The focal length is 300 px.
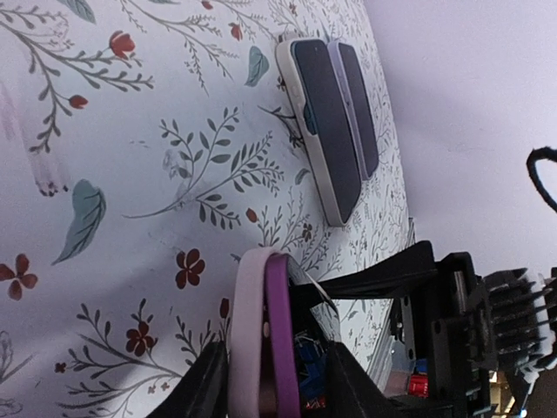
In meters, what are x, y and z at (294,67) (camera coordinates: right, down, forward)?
(0.012, -0.090, 0.180)

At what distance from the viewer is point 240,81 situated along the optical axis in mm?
151

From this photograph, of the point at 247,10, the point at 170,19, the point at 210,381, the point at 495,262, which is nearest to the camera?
the point at 210,381

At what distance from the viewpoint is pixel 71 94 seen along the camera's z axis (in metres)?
0.076

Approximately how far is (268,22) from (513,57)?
1.810 ft

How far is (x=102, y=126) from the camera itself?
87 millimetres

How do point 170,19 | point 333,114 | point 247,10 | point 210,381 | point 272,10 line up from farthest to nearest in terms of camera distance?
point 333,114, point 272,10, point 247,10, point 170,19, point 210,381

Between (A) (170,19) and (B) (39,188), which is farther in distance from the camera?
(A) (170,19)

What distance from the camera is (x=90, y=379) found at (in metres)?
0.074

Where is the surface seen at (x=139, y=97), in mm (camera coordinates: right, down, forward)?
(-52, -41, 100)

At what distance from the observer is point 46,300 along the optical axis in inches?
2.65

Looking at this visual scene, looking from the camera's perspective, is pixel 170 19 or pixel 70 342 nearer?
pixel 70 342

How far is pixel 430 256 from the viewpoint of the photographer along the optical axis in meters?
0.157

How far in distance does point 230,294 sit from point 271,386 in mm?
58

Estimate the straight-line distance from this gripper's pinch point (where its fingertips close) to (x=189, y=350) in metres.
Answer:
0.042

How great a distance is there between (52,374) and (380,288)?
16.6 cm

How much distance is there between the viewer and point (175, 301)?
0.359 feet

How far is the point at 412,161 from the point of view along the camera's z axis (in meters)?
0.617

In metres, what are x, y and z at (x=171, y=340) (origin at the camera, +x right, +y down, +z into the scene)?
(-0.041, 0.054, 0.105)

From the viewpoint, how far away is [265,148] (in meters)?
0.168

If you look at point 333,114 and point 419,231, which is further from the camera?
point 419,231

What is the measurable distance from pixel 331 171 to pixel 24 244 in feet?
0.631

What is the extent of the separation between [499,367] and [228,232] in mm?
125

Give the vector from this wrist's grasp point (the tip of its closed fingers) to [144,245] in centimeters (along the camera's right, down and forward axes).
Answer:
(-4.8, -3.7, 0.6)

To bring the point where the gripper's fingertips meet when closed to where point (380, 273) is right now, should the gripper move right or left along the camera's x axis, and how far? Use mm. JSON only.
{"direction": "right", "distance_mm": 61}

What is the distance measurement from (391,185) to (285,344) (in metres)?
0.426

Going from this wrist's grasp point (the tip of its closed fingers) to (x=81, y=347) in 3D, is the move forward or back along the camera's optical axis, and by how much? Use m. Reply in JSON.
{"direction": "back", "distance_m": 0.020}
